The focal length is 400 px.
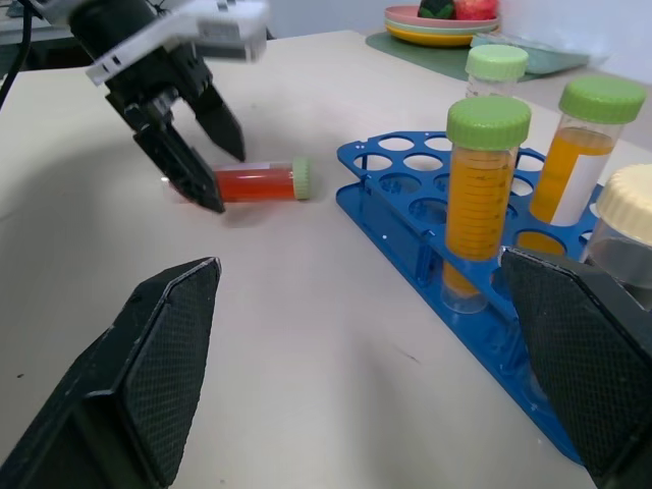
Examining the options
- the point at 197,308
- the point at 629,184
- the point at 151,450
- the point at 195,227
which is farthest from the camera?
the point at 195,227

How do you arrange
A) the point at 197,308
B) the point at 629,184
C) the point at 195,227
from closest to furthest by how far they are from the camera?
the point at 197,308
the point at 629,184
the point at 195,227

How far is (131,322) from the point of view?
0.066 m

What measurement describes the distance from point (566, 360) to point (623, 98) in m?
0.180

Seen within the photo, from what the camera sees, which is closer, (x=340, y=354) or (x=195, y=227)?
(x=340, y=354)

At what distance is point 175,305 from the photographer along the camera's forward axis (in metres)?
0.074

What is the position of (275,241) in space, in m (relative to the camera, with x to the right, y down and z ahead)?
(-0.031, -0.002, 0.288)

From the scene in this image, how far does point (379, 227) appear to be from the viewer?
28.1cm

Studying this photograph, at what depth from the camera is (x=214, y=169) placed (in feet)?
1.026

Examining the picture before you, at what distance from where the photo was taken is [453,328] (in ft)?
0.730

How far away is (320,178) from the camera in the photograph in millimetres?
354

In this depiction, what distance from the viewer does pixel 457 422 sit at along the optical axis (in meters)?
0.182

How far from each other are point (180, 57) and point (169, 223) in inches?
4.64

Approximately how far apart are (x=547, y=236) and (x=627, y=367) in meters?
0.193

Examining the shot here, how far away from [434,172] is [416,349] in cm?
12.7

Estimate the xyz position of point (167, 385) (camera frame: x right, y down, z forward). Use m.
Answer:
(-0.026, 0.024, 0.068)

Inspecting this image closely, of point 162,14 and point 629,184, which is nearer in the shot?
point 629,184

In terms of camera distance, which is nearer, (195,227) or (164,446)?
(164,446)

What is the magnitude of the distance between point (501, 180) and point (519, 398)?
0.336ft

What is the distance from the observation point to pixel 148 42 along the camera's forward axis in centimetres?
23.1

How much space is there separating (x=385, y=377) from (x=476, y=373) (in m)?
0.046

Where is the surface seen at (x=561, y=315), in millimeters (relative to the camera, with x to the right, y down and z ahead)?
(46, 13, 75)

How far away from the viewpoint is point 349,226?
302 millimetres
